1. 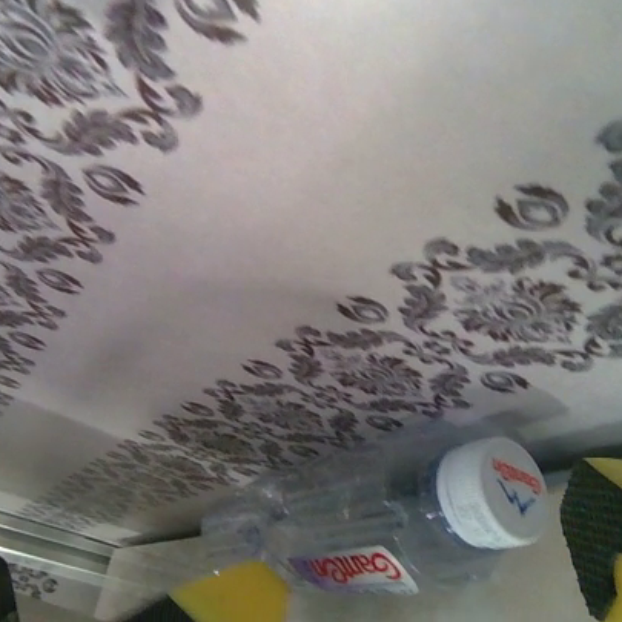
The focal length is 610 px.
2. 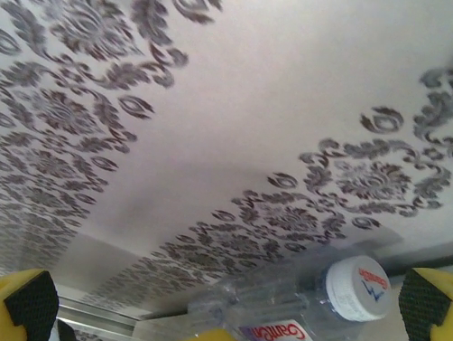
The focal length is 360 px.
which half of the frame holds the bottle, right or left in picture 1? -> right
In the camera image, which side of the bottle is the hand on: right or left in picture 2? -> left
